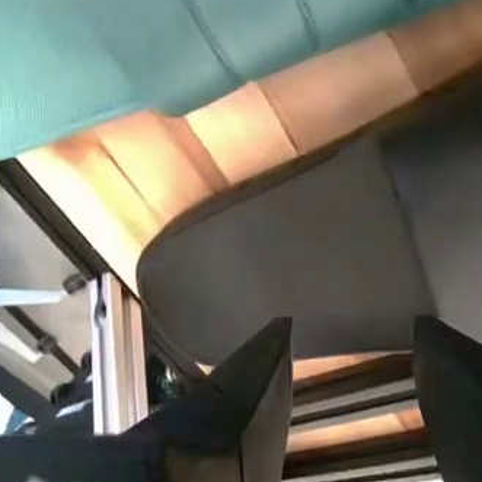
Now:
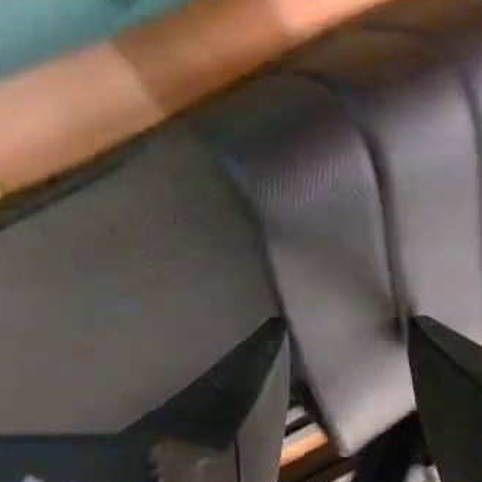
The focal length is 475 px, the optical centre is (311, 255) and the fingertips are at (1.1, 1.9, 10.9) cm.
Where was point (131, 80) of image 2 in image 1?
[395, 61]
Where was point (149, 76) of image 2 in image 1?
[409, 58]
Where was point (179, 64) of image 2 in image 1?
[437, 48]
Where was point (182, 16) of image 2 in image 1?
[452, 9]
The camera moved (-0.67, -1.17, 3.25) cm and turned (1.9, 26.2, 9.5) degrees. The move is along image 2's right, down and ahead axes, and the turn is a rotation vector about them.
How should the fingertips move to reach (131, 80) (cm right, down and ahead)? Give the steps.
Match in image 1: (395, 61)
Lens distortion: small, but the shift is too small to rely on once the turn is undone
Depth ≈ 13.8 cm
Right of the camera = (x − centre x) × depth ÷ focal length = (131 − 311) × 13.8 ÷ 475 = -5.2 cm
Down from the camera = (y − centre y) × depth ÷ focal length = (80 − 255) × 13.8 ÷ 475 = -5.1 cm
From the fingertips = (right, down, depth) − fingertips = (-5.2, -5.1, 13.8) − (1.1, 1.9, 10.9) = (-6.3, -7.0, 2.9) cm
Between the fingers? no
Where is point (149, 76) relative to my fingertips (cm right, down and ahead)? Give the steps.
Match in image 1: (409, 58)
Lens distortion: small, but the shift is too small to rely on once the turn is undone
Depth ≈ 13.9 cm
Right of the camera = (x − centre x) × depth ÷ focal length = (149 − 311) × 13.9 ÷ 475 = -4.7 cm
Down from the camera = (y − centre y) × depth ÷ focal length = (76 − 255) × 13.9 ÷ 475 = -5.2 cm
From the fingertips = (right, down, depth) − fingertips = (-4.7, -5.2, 13.9) − (1.1, 1.9, 10.9) = (-5.8, -7.1, 3.0) cm
Between the fingers? no
